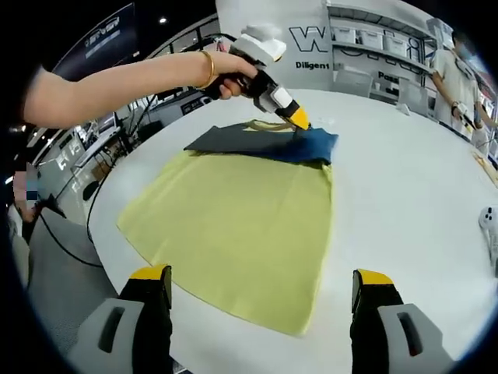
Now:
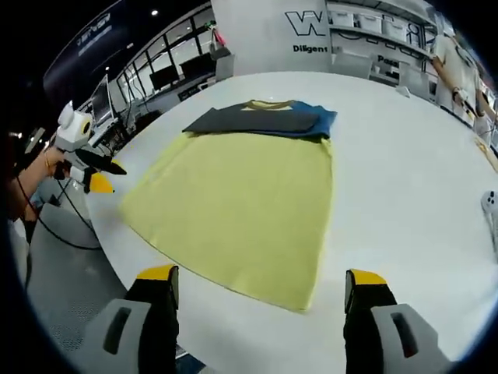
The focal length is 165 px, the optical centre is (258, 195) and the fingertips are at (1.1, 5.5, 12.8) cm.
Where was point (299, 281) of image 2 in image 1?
[296, 306]
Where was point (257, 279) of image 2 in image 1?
[254, 304]
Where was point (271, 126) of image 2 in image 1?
[273, 150]
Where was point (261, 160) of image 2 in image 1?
[262, 185]
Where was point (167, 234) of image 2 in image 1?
[166, 254]
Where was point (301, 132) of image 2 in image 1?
[302, 157]
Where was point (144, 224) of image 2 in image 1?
[144, 242]
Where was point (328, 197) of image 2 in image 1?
[327, 225]
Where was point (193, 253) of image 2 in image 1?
[191, 275]
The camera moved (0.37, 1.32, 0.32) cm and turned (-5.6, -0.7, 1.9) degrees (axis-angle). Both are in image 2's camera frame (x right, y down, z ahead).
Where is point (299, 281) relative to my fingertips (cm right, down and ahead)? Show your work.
Same point in image 1: (296, 306)
Lens distortion: too large to triangulate
Depth by eye ≈ 13.1 cm
Right of the camera ≈ 3.8 cm
Down from the camera ≈ 7.7 cm
From the fingertips = (right, down, depth) - fingertips = (3.8, 7.7, 13.1) - (1.1, 5.5, 12.8) = (2.7, 2.2, 0.3) cm
Is that point where the fingertips would close? no
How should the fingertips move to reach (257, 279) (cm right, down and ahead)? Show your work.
Same point in image 1: (254, 304)
Lens distortion: too large to triangulate
Depth by eye ≈ 13.9 cm
Right of the camera ≈ -0.1 cm
Down from the camera ≈ 7.8 cm
From the fingertips = (right, down, depth) - fingertips = (-0.1, 7.8, 13.9) - (1.1, 5.5, 12.8) = (-1.2, 2.3, 1.1) cm
Is that point where the fingertips would close? no
